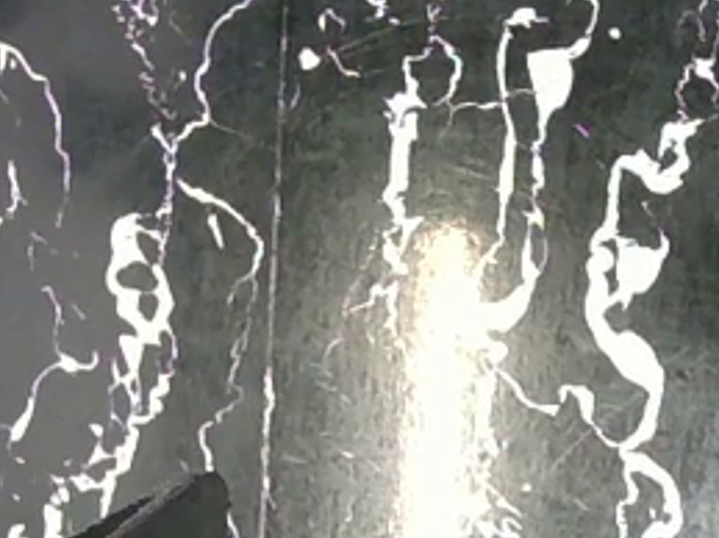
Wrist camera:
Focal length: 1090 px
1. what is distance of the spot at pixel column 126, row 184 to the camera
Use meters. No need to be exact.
About 0.39m
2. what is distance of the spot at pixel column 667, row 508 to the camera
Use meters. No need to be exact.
About 0.31m
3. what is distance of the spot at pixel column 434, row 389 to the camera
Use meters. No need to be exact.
About 0.34m
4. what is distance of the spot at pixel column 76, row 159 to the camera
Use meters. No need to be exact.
About 0.40m
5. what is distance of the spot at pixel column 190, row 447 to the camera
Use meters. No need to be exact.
About 0.38m
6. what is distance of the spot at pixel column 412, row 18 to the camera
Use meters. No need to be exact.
About 0.34m
